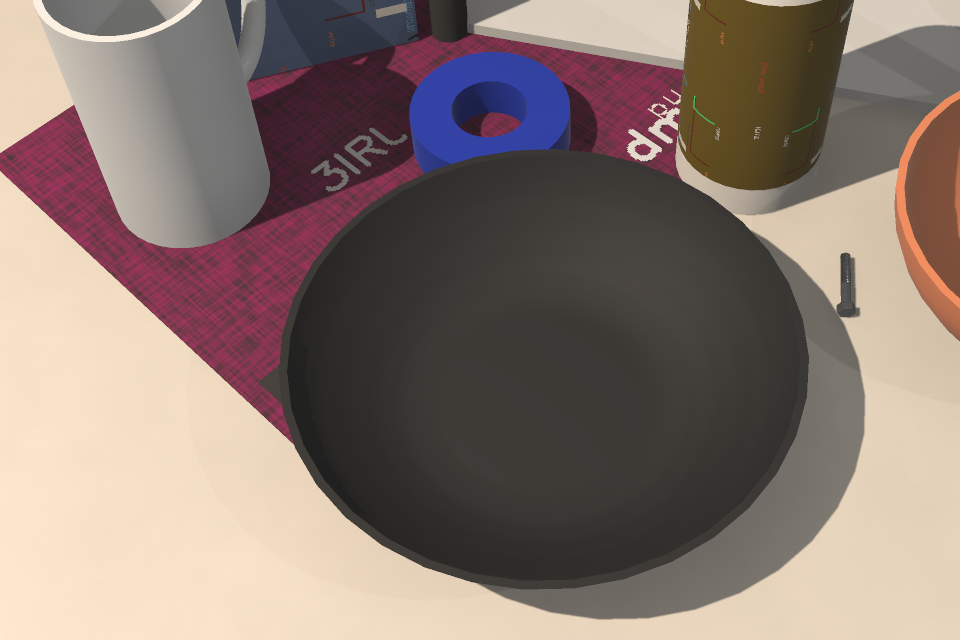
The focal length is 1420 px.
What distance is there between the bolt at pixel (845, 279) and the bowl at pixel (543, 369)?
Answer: approx. 0.124 m
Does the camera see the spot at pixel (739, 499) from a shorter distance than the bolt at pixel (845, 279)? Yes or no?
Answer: yes
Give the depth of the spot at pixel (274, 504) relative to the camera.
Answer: approx. 0.510 m
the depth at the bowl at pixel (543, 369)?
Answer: approx. 0.532 m
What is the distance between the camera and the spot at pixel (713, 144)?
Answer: approx. 0.551 m
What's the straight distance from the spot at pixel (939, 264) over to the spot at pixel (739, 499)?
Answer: approx. 0.146 m
